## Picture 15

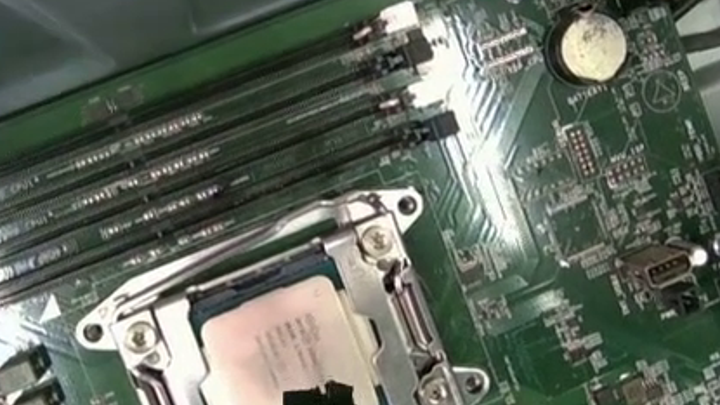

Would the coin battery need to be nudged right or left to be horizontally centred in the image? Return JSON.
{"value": "left"}
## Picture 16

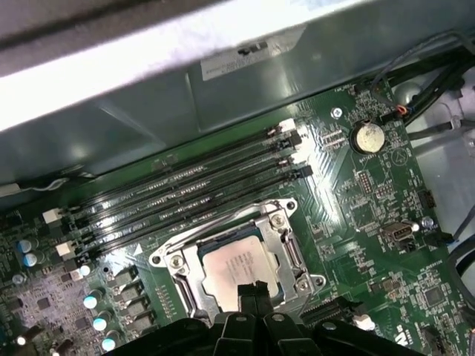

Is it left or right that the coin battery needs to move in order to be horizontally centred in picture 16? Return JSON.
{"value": "left"}
